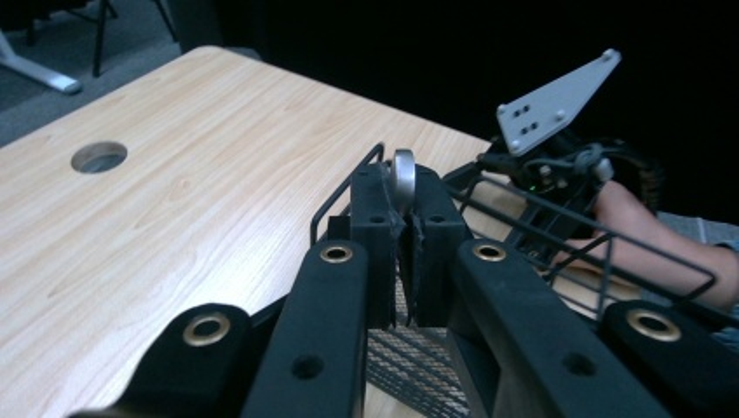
Question: In terms of distance from the camera, does point (530, 105) exceed point (140, 26)? Return a boolean.
Answer: False

